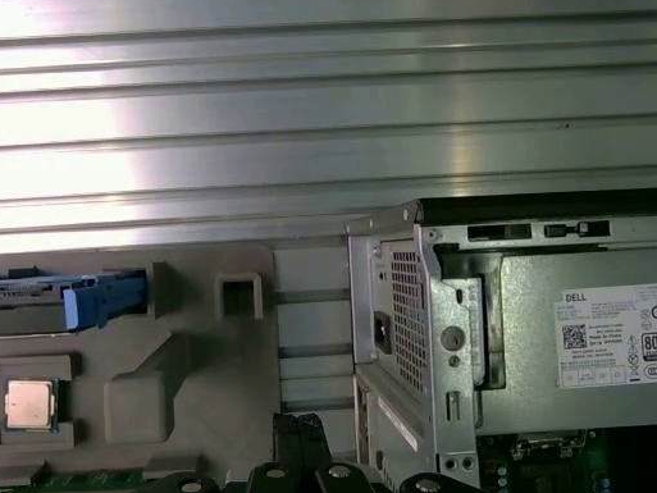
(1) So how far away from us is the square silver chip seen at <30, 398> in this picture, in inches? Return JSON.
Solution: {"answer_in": 14}
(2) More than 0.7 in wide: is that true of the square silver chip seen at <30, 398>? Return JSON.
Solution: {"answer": true}
